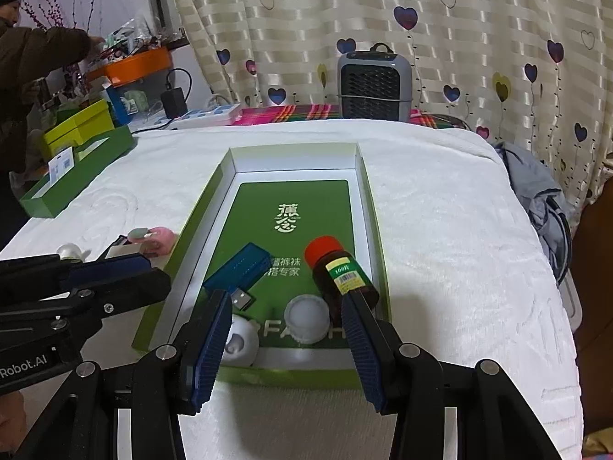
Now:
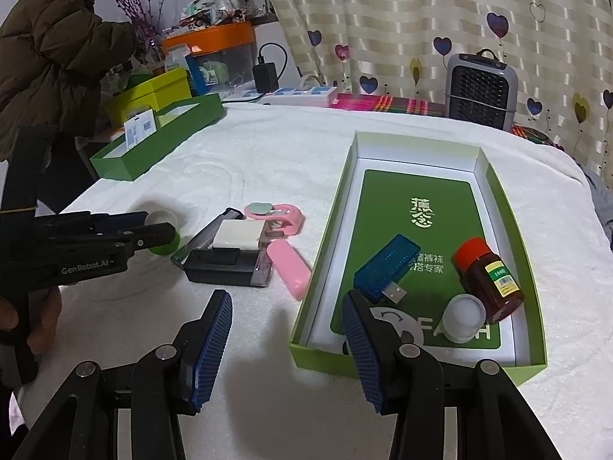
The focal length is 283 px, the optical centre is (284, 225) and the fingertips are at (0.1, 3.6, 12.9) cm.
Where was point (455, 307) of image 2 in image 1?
[292, 309]
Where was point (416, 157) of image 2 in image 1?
[294, 163]
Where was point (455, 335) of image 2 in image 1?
[298, 337]
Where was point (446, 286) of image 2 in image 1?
[299, 288]
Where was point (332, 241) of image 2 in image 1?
[191, 257]
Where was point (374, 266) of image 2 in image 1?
[222, 276]
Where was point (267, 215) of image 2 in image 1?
[144, 238]
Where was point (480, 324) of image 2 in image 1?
[324, 324]
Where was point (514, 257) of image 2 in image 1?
[374, 250]
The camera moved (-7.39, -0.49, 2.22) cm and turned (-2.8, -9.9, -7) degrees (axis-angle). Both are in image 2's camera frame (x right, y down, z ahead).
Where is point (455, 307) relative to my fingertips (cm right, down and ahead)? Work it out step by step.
Same point in image 1: (292, 309)
Lens distortion: too large to triangulate
Depth ≈ 14.2 cm
Right of the camera ≈ 10.3 cm
Down from the camera ≈ 4.9 cm
Offset = (right, down, depth) - fingertips = (10.3, 4.9, 14.2) - (0.1, 3.6, 12.9) = (10.2, 1.3, 1.3) cm
If I closed now, would that point be between the fingertips? no
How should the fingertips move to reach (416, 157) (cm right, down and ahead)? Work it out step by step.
Same point in image 1: (294, 163)
Lens distortion: too large to triangulate
Depth ≈ 27.9 cm
Right of the camera ≈ 14.5 cm
Down from the camera ≈ -7.6 cm
Offset = (right, down, depth) - fingertips = (14.5, -7.6, 27.9) - (0.1, 3.6, 12.9) = (14.4, -11.2, 15.0) cm
If I closed now, would that point be between the fingertips? no
